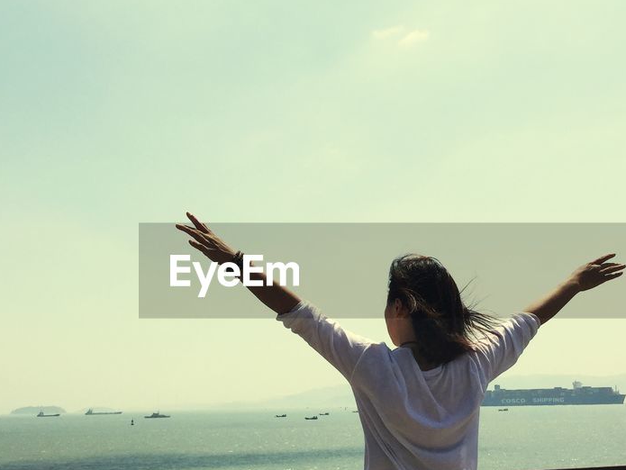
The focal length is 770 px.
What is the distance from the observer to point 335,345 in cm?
181

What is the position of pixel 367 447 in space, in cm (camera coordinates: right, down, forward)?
(14, 53, 189)

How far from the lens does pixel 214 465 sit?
233 feet

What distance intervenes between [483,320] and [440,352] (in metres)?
0.27

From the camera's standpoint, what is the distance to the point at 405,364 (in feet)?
5.98

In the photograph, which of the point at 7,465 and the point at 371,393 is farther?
the point at 7,465

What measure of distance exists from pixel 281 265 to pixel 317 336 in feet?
1.09

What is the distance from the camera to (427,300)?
1956mm

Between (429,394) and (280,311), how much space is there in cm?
40

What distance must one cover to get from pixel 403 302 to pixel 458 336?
160 mm

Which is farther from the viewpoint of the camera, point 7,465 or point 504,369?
point 7,465

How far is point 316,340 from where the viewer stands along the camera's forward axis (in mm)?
1818

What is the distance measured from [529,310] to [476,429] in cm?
53

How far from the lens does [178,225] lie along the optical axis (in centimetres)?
205

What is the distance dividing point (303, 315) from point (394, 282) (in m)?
0.32

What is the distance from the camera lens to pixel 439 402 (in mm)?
1835

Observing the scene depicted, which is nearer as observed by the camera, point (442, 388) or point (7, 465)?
point (442, 388)

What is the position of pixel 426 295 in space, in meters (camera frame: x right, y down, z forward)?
(0.29, 0.16, 1.96)

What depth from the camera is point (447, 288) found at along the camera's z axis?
199 cm

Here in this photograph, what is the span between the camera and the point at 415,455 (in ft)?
5.97

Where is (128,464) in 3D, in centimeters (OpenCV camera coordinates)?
(-1836, 2294, 7559)
